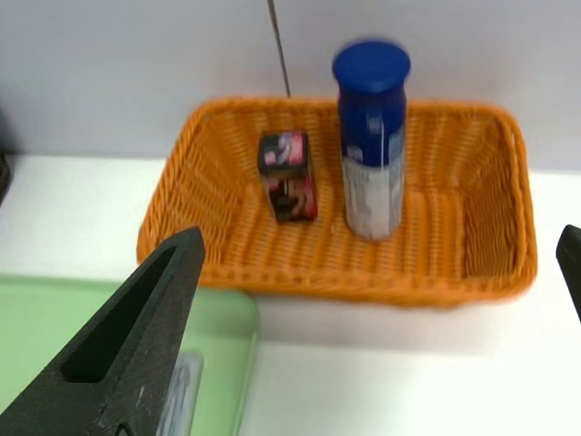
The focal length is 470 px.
Width-wise, the blue-capped white bottle comes in at 1.7 inches.
Measured along its longest side, the small dark box is about 3.1 inches.
The span of the small dark box from edge to edge is 1.6 inches.
